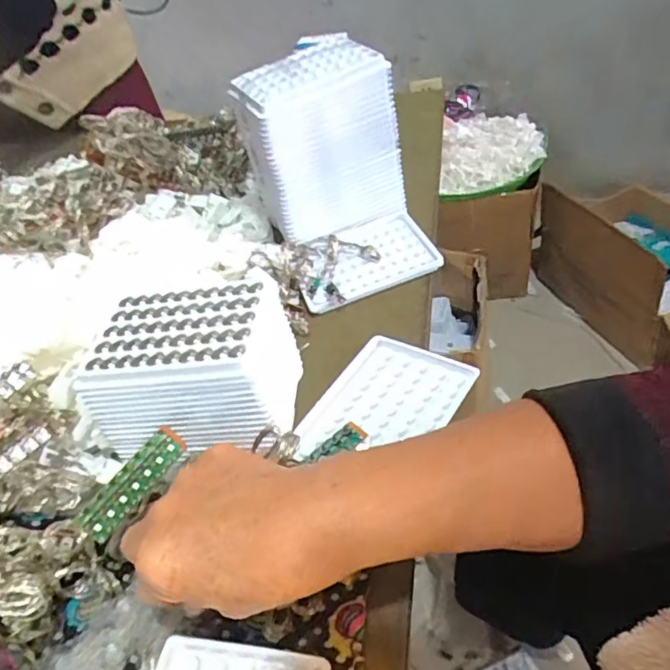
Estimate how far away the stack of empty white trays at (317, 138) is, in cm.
55.8
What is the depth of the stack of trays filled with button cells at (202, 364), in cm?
41.2
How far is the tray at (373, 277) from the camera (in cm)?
53.9
